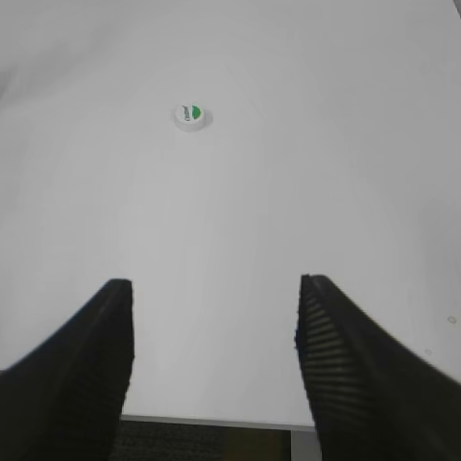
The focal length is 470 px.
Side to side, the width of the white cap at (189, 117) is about 0.033 m.
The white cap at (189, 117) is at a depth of 0.499 m.
